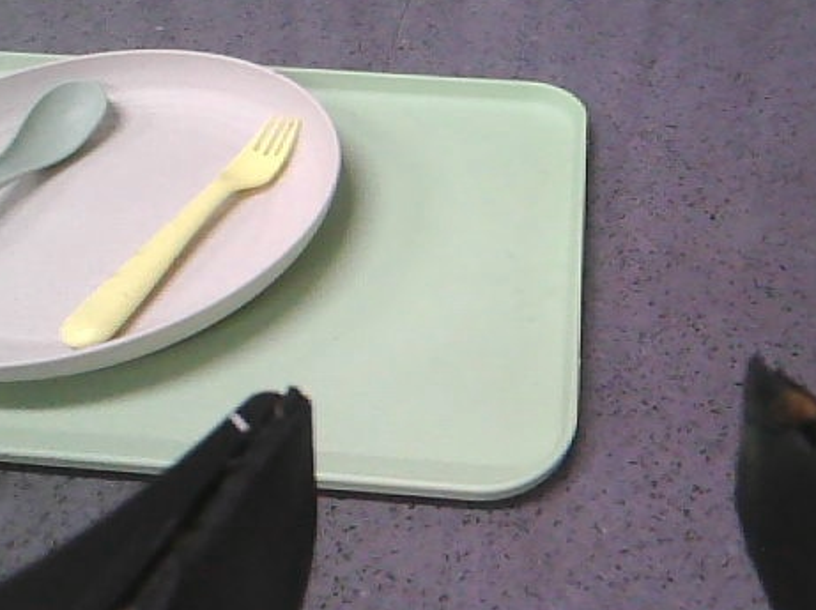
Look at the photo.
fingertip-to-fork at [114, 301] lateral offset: Left: 165 millimeters.
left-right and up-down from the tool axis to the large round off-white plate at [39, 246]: Left: 216 millimeters; down: 85 millimeters.
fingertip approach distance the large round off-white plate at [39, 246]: 268 millimeters.
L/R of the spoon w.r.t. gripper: Left.
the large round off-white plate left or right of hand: Left.
